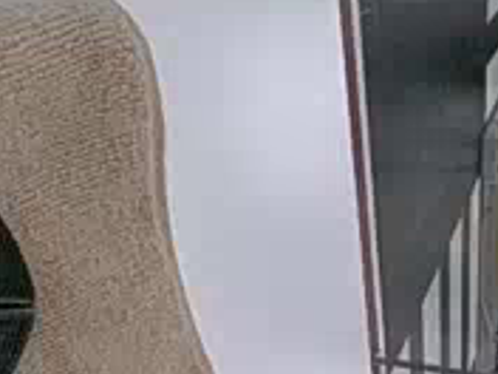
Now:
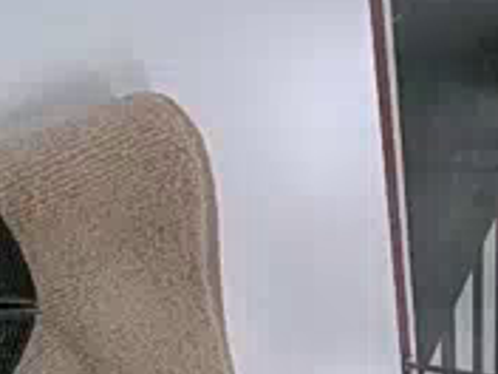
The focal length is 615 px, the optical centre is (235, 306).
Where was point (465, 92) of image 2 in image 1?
[431, 91]
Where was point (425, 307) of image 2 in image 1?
[393, 306]
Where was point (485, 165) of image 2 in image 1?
[450, 165]
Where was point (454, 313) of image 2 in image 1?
[421, 311]
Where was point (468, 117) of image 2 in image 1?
[434, 116]
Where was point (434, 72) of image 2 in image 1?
[401, 69]
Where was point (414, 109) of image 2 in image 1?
[381, 105]
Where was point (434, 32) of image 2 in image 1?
[400, 30]
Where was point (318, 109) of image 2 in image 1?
[275, 45]
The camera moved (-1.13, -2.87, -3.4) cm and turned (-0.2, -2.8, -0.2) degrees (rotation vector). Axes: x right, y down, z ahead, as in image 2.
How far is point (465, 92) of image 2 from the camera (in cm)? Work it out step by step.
In image 1: (431, 91)
Lens distortion: small
With the camera's turn undone = (431, 91) rotated by (0.2, 2.8, 0.2) degrees = (466, 86)
Disparity in y = 86 - 92 = -6 px, too small to triangulate
Estimated depth: about 421.2 cm
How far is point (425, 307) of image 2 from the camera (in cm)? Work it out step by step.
In image 1: (393, 306)
Lens distortion: small
With the camera's turn undone = (393, 306) rotated by (0.2, 2.8, 0.2) degrees = (425, 304)
Disparity in y = 304 - 307 = -3 px, too small to triangulate
Estimated depth: about 395.7 cm
